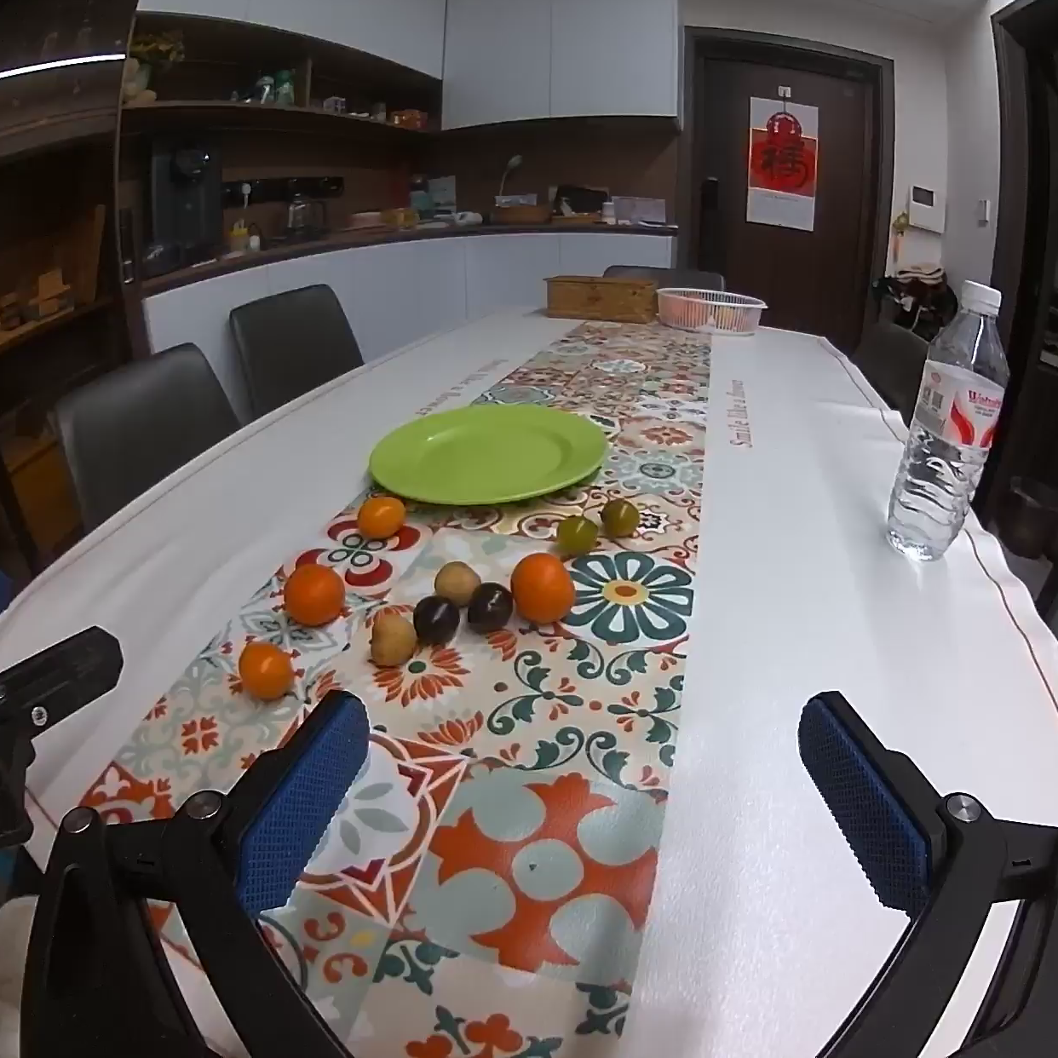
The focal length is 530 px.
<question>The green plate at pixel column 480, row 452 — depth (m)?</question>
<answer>0.499 m</answer>
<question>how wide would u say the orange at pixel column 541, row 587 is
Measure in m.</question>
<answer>0.034 m</answer>
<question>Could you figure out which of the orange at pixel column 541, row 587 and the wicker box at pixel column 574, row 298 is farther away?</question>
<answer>the wicker box</answer>
